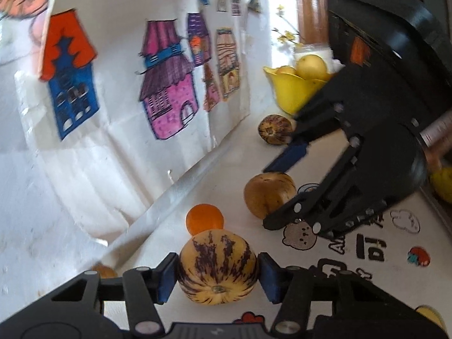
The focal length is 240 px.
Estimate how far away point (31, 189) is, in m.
0.108
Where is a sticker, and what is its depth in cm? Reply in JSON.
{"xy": [167, 97], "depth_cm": 19.9}
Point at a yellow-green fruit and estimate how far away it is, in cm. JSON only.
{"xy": [218, 267], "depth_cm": 12.6}
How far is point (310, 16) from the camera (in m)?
0.411
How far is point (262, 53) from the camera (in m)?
0.426
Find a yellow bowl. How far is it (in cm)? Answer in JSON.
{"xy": [293, 91], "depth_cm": 39.8}
